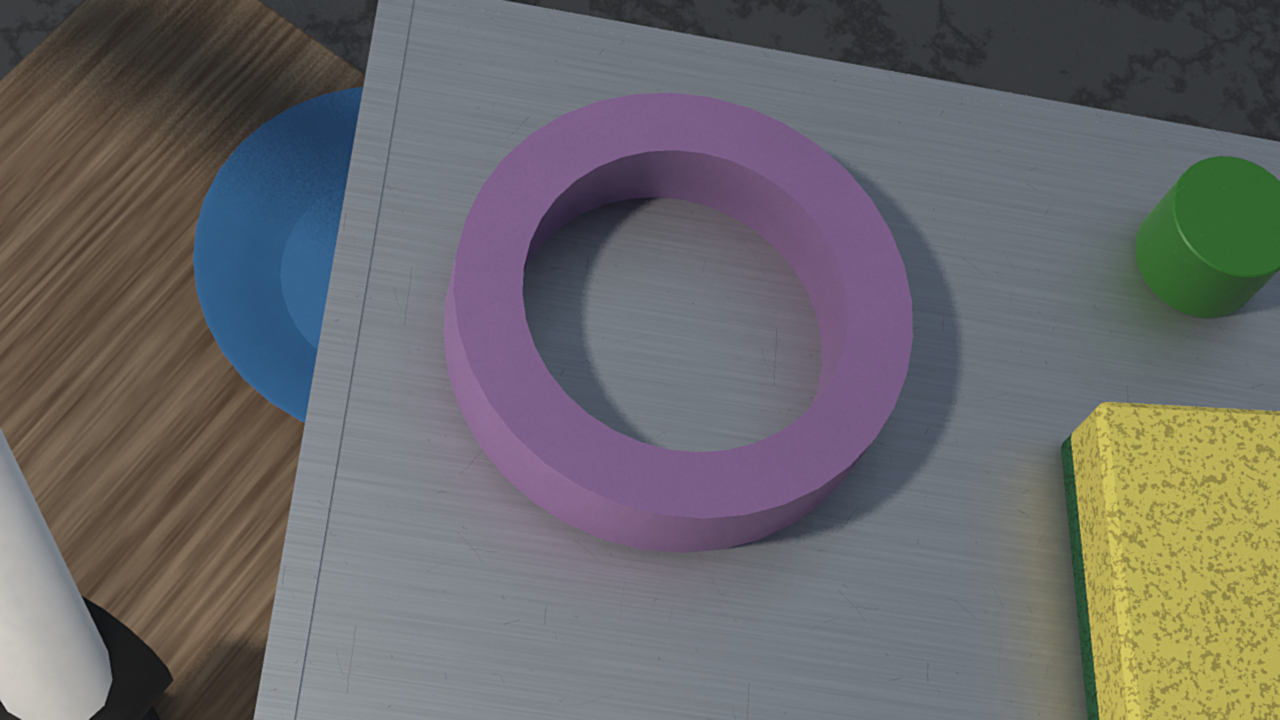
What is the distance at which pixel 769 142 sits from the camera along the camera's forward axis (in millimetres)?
525

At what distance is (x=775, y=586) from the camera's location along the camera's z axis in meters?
0.507

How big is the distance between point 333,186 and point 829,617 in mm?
592

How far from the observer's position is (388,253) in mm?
522

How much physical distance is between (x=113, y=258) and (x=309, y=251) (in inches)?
3.53

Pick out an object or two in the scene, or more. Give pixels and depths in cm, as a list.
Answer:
- cylinder [1212,237]: 53.6 cm

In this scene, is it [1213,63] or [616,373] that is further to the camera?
[1213,63]

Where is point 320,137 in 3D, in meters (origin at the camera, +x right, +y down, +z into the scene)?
(-0.151, -0.105, 1.046)

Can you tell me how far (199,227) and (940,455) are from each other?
0.559m

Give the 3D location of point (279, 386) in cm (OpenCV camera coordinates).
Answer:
(-16.1, 1.2, 98.9)

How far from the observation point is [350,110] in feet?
3.446

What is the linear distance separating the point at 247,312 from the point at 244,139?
3.85 inches

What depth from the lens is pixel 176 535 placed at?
0.973 metres

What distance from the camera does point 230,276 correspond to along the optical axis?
1009 mm

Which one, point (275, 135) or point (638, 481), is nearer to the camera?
point (638, 481)

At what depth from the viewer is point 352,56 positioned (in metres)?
2.017

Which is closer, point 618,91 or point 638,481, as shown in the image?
point 638,481

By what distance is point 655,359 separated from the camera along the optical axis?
1.719 ft
